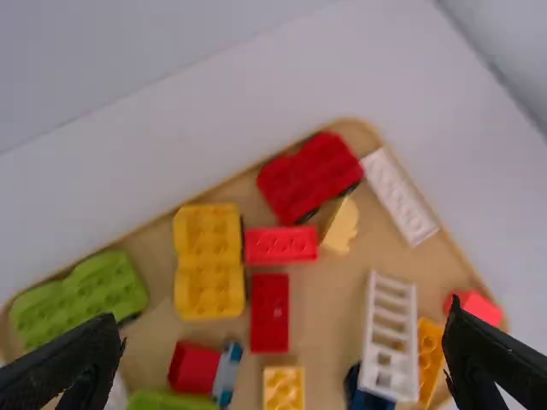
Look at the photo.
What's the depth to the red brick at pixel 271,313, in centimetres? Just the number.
27.7
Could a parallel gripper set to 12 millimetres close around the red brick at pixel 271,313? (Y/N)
N.
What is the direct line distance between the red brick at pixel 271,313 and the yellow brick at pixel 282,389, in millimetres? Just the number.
58
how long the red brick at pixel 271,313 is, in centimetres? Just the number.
6.4
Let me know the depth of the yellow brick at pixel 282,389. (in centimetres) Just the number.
26.1
